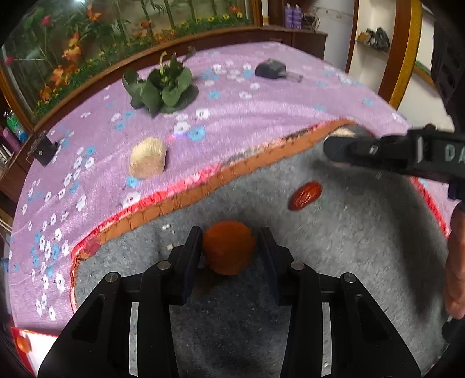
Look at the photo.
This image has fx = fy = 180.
The z-distance from the camera to the black buckle is 10.5 in.
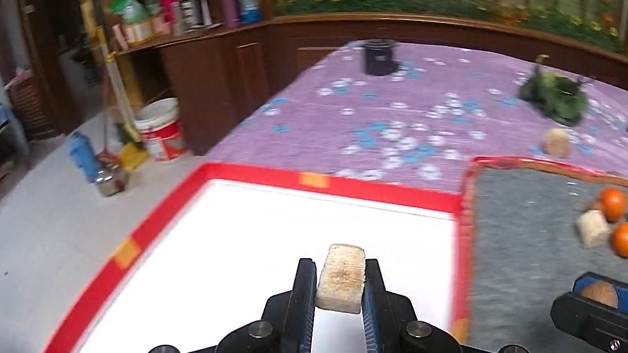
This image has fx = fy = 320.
The z-distance from the camera to the small black box is 21.9 in.
